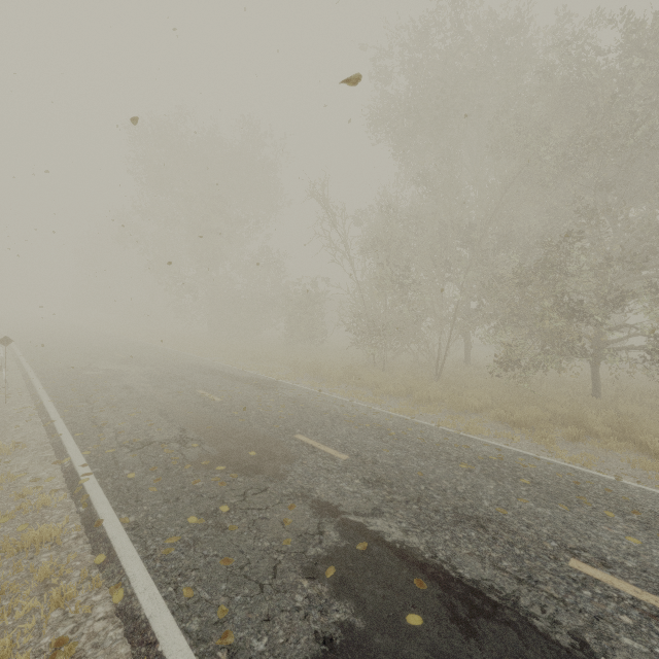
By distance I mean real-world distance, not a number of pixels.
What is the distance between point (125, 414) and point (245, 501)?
5.28 meters

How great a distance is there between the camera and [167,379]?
12172 mm

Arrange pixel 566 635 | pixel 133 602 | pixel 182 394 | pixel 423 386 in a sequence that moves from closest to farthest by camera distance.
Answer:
pixel 566 635 → pixel 133 602 → pixel 182 394 → pixel 423 386

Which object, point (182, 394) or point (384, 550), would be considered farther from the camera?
point (182, 394)

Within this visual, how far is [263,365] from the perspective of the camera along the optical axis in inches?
688

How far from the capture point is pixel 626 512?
197 inches

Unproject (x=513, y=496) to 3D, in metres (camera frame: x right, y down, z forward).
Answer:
(2.92, 2.66, 5.23)

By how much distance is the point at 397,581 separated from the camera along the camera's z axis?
3467 mm

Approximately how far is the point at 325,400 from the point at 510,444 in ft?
17.4

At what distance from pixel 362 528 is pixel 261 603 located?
154 cm

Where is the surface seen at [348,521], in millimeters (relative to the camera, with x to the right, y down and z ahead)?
(255, 2566, 4402)

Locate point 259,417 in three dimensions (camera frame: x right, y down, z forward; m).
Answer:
(-1.77, 2.24, 8.40)

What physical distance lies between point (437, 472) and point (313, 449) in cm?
236

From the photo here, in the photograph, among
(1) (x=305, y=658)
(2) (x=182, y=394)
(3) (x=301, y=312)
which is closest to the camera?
(1) (x=305, y=658)

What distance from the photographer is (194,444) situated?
662 centimetres

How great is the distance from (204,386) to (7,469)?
18.8 ft

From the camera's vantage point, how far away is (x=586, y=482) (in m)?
5.94

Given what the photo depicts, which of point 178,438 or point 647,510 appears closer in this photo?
point 647,510

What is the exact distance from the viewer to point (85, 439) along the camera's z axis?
683 centimetres

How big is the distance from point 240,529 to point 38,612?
1.97 metres

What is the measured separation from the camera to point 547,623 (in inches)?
120

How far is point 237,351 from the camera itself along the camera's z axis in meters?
21.5
